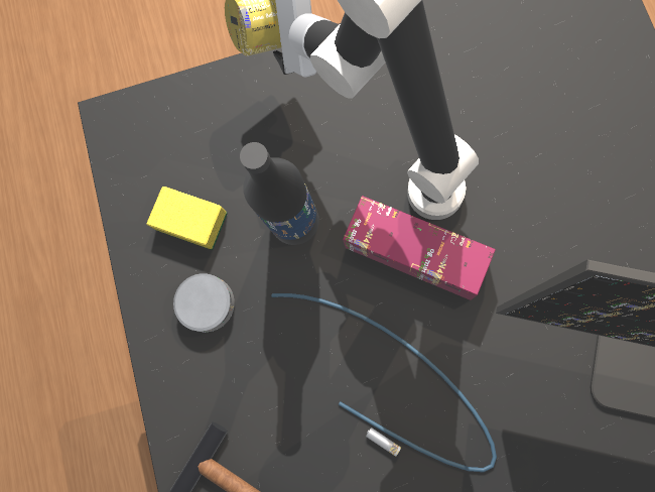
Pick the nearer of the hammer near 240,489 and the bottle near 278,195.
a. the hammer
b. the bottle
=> b.
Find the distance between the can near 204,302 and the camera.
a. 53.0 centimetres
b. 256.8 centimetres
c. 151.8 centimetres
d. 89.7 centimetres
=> d.
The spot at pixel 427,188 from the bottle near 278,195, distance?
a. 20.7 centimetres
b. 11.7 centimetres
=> a.
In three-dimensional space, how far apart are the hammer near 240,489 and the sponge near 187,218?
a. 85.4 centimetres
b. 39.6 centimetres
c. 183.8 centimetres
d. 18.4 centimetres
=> b.
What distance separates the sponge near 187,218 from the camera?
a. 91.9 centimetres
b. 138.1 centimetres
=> a.
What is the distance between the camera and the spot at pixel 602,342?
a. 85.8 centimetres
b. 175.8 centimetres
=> a.
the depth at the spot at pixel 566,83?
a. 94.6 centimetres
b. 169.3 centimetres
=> a.
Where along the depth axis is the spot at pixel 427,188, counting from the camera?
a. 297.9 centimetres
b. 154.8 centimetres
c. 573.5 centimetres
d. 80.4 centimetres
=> d.
